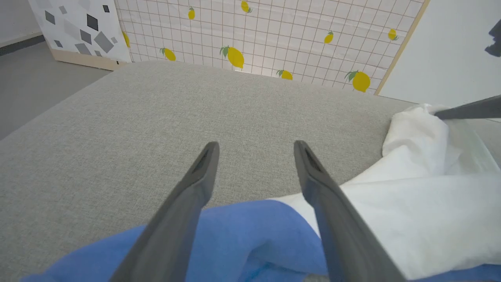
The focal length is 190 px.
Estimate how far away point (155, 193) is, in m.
0.186
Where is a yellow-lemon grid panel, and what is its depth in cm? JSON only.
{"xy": [274, 35], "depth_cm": 80.9}
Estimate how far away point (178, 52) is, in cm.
93.2
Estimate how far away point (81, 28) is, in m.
0.931
